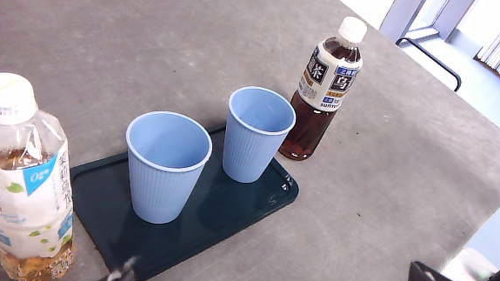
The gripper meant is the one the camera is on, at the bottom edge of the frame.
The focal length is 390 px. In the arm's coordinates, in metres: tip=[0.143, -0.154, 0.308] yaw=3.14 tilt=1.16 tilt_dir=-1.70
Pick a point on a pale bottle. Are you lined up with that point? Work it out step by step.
Pale bottle: pixel (27, 181)
Spot straight below the gripper: below the picture
Error right in the picture ≈ -0.134 m
Error up in the picture ≈ 0.120 m
Picture right, in the arm's axes = (cos(yaw), sin(yaw)) = (cos(3.14), sin(3.14)) = (-1.000, 0.002)
Picture up, in the arm's axes = (-sin(yaw), cos(yaw)) = (-0.002, -1.000)
Move = error right × picture right + error up × picture up = -0.134 × (-1.000, 0.002) + 0.120 × (-0.002, -1.000) = (0.134, -0.120) m
Goal = tip + move = (0.143, -0.154) + (0.134, -0.120) = (0.277, -0.274) m
Distance to move = √(0.134² + (-0.120)²) = 0.180 m
Lined up (within 0.02 m)? 0.180 ≥ 0.02, so no
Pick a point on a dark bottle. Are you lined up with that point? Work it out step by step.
Dark bottle: pixel (327, 89)
Spot straight below the gripper: below the picture
Error right in the picture ≈ 0.113 m
Error up in the picture ≈ 0.373 m
Picture right, in the arm's axes = (cos(yaw), sin(yaw)) = (cos(3.14), sin(3.14)) = (-1.000, 0.002)
Picture up, in the arm's axes = (-sin(yaw), cos(yaw)) = (-0.002, -1.000)
Move = error right × picture right + error up × picture up = 0.113 × (-1.000, 0.002) + 0.373 × (-0.002, -1.000) = (-0.114, -0.373) m
Goal = tip + move = (0.143, -0.154) + (-0.114, -0.373) = (0.029, -0.527) m
Distance to move = √((-0.114)² + (-0.373)²) = 0.390 m
Lined up (within 0.02 m)? 0.390 ≥ 0.02, so no
